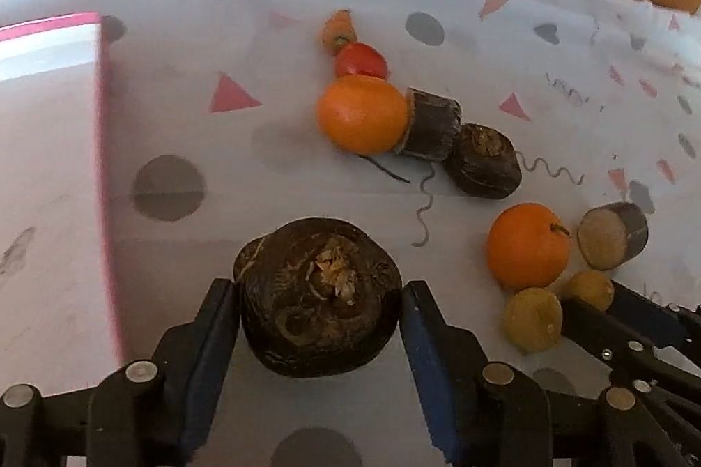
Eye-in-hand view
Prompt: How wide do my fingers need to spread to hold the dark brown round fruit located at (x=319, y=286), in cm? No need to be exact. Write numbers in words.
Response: four centimetres

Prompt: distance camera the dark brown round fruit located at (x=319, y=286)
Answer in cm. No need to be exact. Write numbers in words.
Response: ten centimetres

